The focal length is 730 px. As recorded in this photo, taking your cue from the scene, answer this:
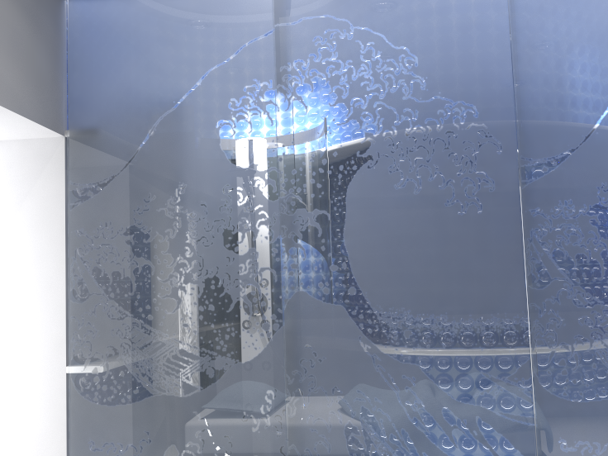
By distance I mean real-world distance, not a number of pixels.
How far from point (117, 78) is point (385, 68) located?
1.28m

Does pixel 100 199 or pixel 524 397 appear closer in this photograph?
pixel 524 397

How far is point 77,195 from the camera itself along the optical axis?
11.4 ft

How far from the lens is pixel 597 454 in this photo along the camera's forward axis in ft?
10.2

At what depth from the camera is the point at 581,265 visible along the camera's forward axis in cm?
317

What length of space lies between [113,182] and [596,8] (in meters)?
2.33

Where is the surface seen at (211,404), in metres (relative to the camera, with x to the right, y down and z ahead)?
(-0.42, 0.80, 3.34)

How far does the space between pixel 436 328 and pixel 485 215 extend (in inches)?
21.4

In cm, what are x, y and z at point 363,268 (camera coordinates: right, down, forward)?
(26, 18, 329)

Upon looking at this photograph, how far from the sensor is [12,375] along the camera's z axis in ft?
11.4

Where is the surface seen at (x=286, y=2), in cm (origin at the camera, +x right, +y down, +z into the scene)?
(-8, -106, 340)

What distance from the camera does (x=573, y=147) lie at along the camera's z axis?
126 inches

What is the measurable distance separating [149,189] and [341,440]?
4.73ft

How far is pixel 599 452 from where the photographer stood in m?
3.11

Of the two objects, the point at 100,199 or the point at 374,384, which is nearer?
the point at 374,384

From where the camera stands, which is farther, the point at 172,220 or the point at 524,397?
the point at 172,220

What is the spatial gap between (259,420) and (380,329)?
68 cm

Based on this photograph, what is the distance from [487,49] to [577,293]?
114cm

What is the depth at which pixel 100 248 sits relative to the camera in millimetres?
3445

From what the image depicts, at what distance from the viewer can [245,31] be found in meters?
3.44

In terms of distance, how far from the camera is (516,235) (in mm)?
3226
